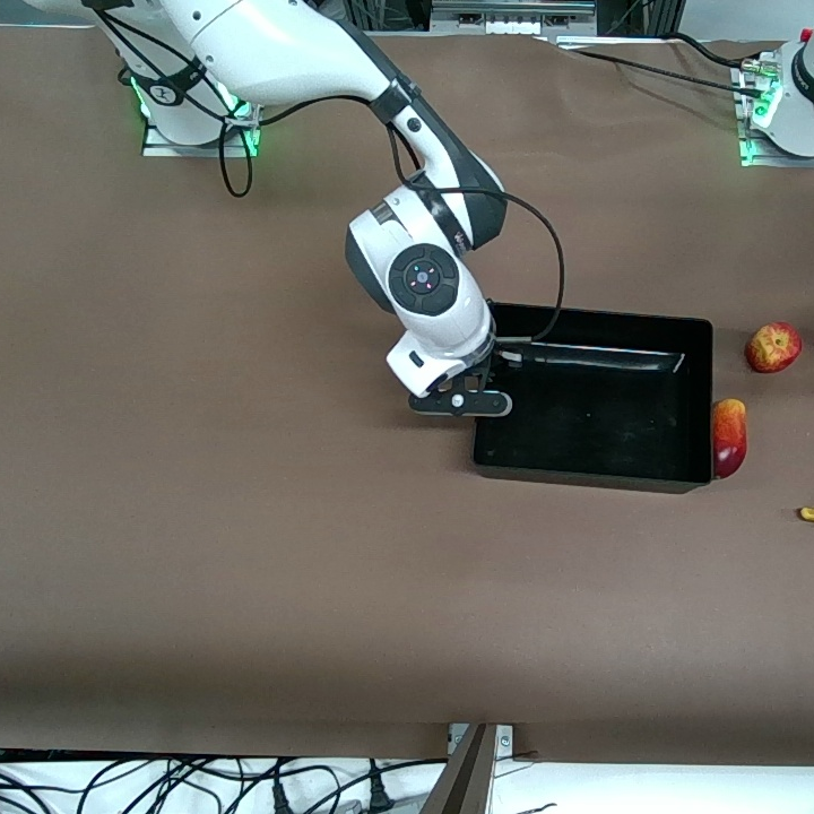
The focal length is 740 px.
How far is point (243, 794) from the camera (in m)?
0.93
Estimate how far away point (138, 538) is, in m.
1.05
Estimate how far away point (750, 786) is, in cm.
95.3
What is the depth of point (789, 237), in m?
1.21
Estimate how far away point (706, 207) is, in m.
1.22
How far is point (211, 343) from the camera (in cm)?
114.7
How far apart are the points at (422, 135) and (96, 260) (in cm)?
73.0
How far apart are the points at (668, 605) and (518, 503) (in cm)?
25.1
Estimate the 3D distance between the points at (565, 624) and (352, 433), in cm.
41.4
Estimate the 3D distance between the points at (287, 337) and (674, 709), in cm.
77.6
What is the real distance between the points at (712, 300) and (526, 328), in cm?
30.7
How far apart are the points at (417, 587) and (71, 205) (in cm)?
86.0
